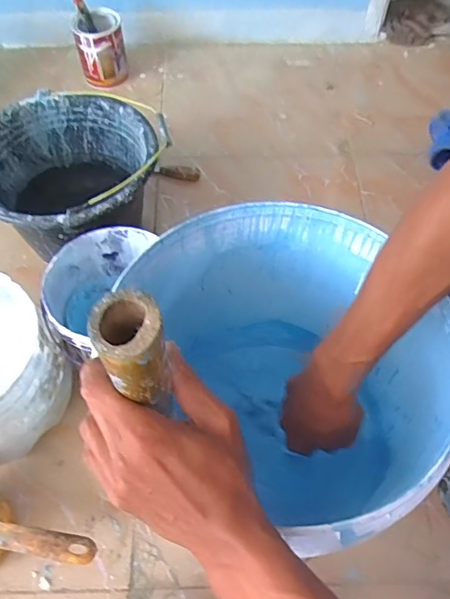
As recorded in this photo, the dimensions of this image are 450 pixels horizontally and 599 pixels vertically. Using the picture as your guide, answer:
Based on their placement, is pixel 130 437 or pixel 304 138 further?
pixel 304 138

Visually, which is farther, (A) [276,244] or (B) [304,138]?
(B) [304,138]

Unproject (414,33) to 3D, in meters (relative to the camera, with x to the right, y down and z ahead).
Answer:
(0.462, -0.643, 1.270)

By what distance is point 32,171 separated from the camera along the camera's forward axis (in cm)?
92.5

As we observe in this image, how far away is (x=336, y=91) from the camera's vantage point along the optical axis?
3.824ft

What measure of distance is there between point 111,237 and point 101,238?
0.01 meters

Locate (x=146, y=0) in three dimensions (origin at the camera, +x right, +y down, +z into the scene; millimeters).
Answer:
(-194, -734, 1295)

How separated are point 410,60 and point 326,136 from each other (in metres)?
0.36

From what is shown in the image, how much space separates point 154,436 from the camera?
0.28m

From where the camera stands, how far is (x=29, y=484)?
0.70 m

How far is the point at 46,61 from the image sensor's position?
1.23 metres

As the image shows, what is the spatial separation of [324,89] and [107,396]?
3.557 ft

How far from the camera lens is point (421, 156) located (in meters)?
1.04

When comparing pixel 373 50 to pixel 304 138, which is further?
pixel 373 50

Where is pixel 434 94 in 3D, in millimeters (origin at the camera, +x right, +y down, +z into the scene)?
(487, -473, 1203)

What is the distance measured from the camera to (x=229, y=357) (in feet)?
2.14

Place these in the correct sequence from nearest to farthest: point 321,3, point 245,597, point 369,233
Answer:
1. point 245,597
2. point 369,233
3. point 321,3

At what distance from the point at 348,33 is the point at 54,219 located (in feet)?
3.18

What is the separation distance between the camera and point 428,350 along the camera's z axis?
472mm

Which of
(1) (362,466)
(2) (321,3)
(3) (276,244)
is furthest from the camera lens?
(2) (321,3)

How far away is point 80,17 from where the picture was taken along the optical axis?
109.6 centimetres

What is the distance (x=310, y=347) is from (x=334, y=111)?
0.69 meters

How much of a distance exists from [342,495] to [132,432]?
0.43m
